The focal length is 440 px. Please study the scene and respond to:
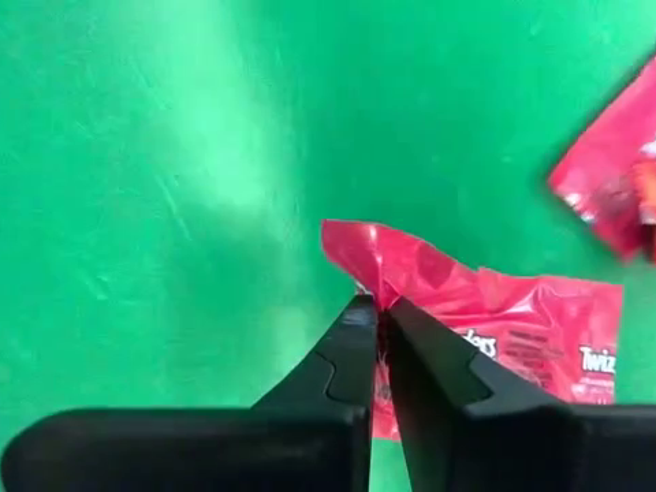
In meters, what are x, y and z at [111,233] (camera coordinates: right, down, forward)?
(-0.083, -0.005, 0.173)

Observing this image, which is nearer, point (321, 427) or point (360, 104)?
point (321, 427)

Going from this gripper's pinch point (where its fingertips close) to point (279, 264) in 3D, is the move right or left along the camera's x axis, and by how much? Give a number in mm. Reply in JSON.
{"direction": "left", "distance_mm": 34}

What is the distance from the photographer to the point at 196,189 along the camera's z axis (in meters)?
0.171

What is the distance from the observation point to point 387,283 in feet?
0.340

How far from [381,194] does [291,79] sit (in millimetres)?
55

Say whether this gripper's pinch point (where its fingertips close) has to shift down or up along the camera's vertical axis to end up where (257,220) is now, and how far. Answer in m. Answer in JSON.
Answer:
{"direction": "up", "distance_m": 0.028}

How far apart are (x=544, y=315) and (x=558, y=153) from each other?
0.079 meters

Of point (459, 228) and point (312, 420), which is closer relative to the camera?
point (312, 420)

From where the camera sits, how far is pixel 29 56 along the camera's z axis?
167 mm

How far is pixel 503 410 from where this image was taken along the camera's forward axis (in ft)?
0.185

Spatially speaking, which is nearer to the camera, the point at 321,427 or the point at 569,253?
the point at 321,427

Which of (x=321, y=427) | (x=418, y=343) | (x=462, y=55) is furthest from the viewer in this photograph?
(x=462, y=55)

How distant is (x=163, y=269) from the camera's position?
0.174m

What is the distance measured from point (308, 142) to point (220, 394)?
0.344ft

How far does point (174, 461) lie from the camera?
3.4 cm

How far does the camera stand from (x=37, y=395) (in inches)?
7.01

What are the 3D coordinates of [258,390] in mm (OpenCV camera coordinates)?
(-27, 57, 178)

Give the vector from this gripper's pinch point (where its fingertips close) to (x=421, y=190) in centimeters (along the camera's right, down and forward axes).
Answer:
(2.1, -4.0, 6.3)

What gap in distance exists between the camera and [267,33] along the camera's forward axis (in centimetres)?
16.7

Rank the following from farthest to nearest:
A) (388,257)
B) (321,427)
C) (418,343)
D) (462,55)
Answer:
(462,55) > (388,257) > (418,343) > (321,427)

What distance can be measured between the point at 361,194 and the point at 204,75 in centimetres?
7.4

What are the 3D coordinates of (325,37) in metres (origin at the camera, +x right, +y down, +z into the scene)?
(-0.001, -0.078, 0.167)

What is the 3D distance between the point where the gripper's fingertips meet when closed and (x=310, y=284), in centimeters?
6.9

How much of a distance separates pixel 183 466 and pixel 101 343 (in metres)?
0.163

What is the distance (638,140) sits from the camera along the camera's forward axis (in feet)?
0.541

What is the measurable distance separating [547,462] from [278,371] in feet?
0.479
